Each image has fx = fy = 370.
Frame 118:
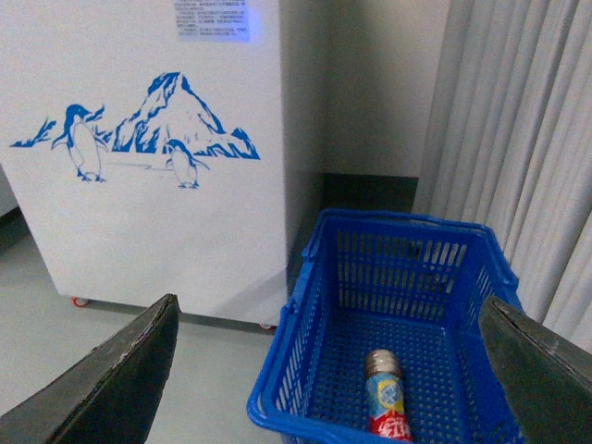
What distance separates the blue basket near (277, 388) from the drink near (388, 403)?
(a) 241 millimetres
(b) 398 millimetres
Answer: a
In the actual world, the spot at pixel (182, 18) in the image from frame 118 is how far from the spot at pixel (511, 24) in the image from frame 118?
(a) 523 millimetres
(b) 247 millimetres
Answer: a
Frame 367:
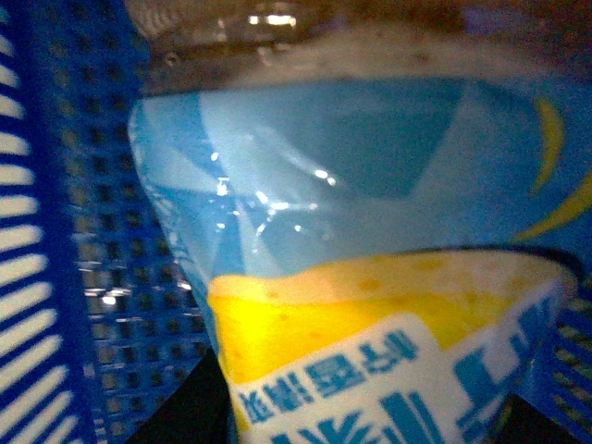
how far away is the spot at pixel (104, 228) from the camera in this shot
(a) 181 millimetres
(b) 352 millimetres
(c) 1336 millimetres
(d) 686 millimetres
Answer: a
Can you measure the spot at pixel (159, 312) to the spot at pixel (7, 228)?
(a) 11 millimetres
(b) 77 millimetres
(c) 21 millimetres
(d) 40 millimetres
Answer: b
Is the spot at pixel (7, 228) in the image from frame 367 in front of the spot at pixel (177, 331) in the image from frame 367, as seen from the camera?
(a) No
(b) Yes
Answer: b
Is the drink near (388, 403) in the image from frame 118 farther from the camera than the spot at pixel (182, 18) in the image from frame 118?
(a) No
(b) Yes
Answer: b
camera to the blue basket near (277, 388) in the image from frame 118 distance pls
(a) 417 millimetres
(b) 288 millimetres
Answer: a
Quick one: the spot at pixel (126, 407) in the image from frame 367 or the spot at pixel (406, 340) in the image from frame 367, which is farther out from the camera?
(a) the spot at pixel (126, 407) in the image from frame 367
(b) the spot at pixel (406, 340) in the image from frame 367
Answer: a
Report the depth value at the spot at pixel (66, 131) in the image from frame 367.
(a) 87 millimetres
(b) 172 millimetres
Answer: b
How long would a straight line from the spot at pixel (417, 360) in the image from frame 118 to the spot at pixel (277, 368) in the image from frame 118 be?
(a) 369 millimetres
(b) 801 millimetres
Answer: a
